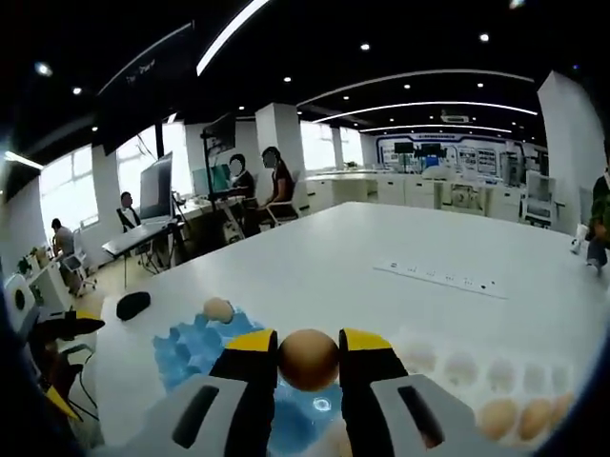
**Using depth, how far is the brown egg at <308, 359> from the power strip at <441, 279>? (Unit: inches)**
13.3

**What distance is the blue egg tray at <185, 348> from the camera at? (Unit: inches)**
7.3

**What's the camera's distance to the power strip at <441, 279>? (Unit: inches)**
12.4

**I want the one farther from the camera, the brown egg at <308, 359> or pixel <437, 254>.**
pixel <437, 254>

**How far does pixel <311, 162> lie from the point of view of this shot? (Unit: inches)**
215.7

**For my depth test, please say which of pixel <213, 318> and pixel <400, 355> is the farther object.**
pixel <213, 318>

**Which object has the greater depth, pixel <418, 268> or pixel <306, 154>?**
pixel <306, 154>

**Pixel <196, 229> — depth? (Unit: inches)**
77.7

